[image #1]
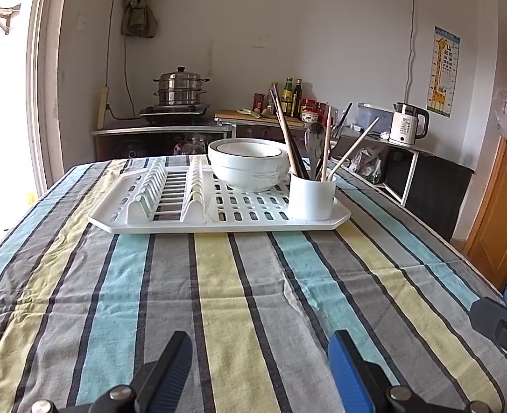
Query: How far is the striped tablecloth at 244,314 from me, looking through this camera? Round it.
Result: About 24 centimetres.
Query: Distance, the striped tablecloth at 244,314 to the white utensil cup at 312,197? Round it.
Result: About 21 centimetres.
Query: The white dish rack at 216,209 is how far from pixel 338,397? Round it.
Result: About 32 centimetres.
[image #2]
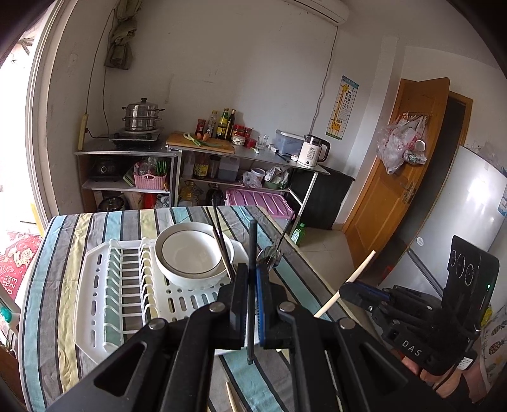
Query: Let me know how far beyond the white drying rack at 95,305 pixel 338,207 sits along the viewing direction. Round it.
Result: About 176 centimetres.
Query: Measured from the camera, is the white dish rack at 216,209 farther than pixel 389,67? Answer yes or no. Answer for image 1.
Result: No.
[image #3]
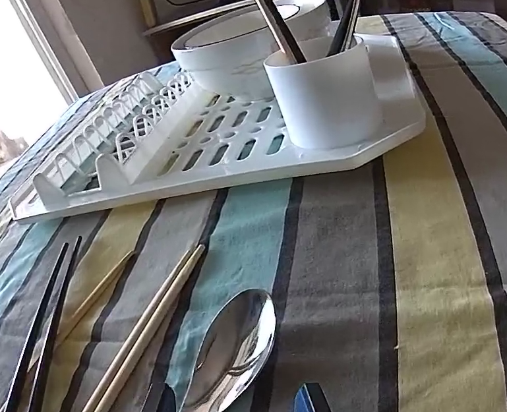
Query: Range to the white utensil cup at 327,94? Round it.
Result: About 24 centimetres.
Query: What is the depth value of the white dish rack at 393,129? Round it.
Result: About 24 centimetres.
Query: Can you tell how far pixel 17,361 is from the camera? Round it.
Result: About 21 centimetres.
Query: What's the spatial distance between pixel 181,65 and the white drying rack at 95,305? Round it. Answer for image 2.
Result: About 158 centimetres.
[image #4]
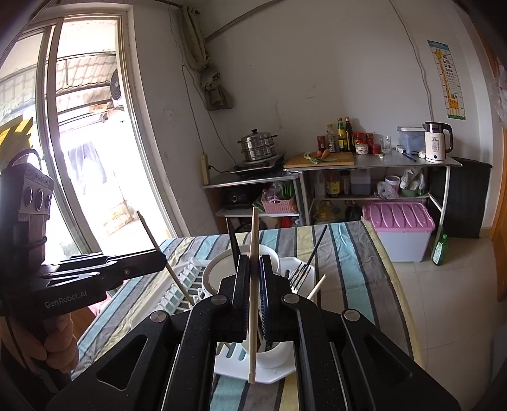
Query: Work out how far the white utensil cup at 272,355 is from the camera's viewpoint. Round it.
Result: About 21 centimetres.
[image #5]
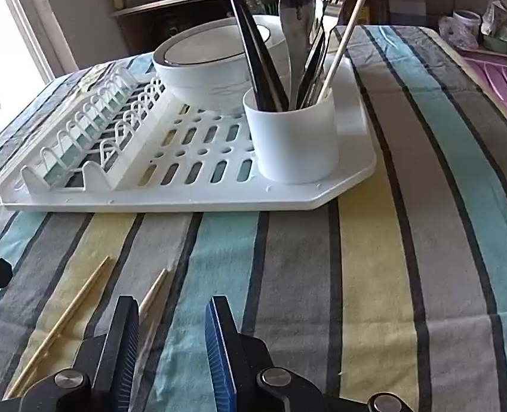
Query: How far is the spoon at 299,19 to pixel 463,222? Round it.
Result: About 19 centimetres.
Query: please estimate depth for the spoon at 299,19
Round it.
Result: About 25 centimetres.
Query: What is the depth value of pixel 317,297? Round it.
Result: About 21 centimetres.
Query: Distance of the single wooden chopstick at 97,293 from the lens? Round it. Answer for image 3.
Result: About 23 centimetres.
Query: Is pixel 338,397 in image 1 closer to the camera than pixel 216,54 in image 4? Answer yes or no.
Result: Yes.
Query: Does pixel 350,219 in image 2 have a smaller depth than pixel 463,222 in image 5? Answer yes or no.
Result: No.
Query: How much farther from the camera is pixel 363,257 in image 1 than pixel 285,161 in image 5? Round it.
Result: 9 centimetres.
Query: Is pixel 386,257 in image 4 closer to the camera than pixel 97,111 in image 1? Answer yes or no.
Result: Yes.
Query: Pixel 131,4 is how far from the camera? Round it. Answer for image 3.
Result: About 130 centimetres.
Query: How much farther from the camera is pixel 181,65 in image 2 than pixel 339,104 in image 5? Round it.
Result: 73 centimetres.
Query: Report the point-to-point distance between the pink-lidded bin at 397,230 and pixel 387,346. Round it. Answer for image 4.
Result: About 126 centimetres.
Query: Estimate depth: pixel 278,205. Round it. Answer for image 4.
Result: About 128 centimetres.
